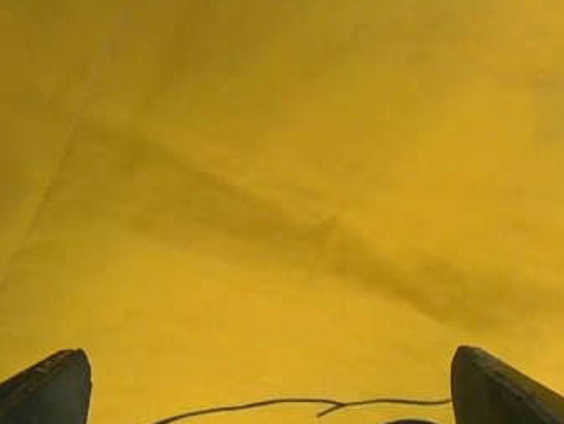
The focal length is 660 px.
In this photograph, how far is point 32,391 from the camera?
111mm

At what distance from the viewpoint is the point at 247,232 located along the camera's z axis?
0.202 m

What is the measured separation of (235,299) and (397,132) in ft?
0.241

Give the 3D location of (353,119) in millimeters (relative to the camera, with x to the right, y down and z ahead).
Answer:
(20, -26, 192)

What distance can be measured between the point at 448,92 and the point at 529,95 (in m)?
0.028

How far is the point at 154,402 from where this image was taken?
229 millimetres

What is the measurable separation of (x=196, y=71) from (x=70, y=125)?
0.115 feet

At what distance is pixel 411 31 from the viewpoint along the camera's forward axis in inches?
7.23

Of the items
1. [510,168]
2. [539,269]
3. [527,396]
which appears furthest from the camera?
[539,269]

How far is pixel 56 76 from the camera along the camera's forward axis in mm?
163

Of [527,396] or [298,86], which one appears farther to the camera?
[298,86]

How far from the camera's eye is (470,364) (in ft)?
0.443

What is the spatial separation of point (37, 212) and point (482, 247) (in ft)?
0.482

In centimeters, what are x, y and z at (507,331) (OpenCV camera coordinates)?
(8.9, 4.8, 26.0)

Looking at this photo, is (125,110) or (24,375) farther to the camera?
(125,110)

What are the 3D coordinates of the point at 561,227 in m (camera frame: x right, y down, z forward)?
(0.100, 0.006, 0.238)

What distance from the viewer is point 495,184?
8.65 inches

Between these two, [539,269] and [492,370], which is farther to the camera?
[539,269]

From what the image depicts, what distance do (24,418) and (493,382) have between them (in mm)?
83

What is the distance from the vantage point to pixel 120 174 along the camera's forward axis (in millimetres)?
181

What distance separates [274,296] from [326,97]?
0.228 feet

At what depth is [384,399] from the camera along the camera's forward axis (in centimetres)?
26.2

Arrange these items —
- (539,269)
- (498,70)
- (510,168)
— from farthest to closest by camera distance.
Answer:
1. (539,269)
2. (510,168)
3. (498,70)
